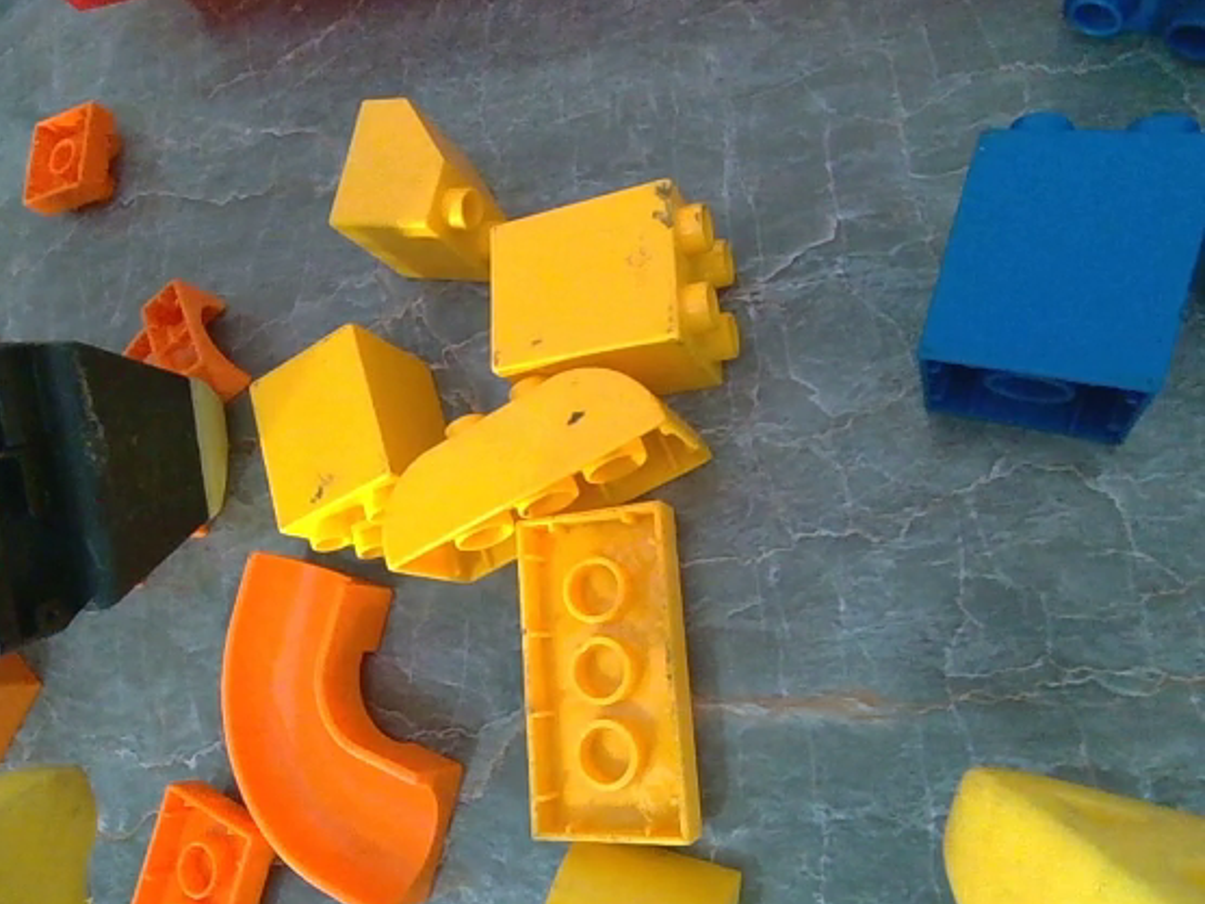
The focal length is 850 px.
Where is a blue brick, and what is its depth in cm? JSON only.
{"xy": [1078, 237], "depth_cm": 12.3}
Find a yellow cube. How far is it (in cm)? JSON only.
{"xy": [610, 280], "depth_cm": 15.9}
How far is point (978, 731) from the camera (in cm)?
14.5
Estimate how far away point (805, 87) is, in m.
0.181
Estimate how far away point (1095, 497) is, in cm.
14.3
